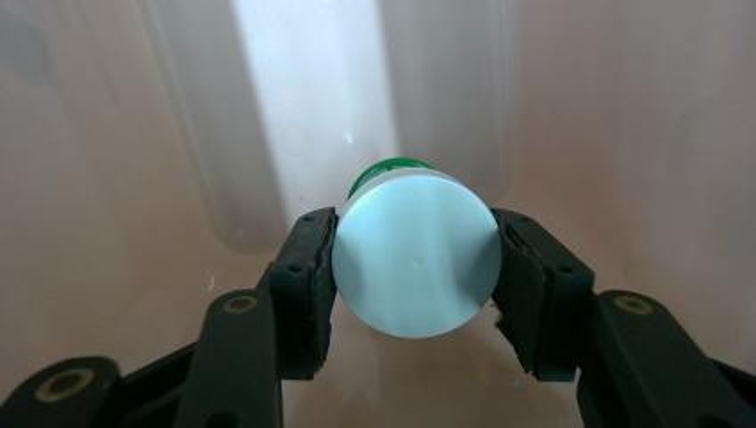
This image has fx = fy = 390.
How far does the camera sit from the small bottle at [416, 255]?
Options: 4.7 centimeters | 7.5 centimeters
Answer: 7.5 centimeters
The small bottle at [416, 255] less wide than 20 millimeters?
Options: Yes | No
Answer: No
